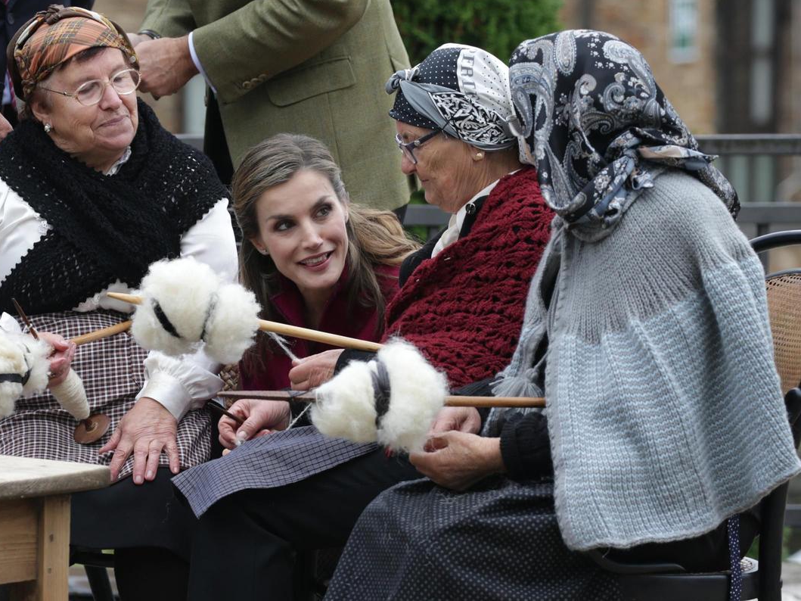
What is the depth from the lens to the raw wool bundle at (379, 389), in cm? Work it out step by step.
Edges: (314, 392), (449, 392)
True size parallel to the image plane: about 22.1 cm
Apparent size = 449 - 314 = 135 px
Focal length: about 2690 px
Distance = focal length * true size / apparent size = 2690 * 22.1 / 135 = 440.4 cm
